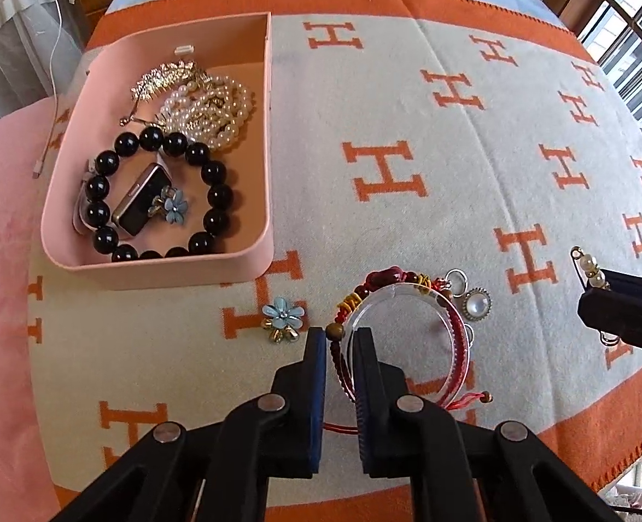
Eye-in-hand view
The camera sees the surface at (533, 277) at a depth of 19 cm.
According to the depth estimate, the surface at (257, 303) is 18 cm from the camera.
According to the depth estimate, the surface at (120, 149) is 16 cm from the camera.
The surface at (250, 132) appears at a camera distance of 21 cm.
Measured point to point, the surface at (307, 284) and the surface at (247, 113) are 12 cm apart.
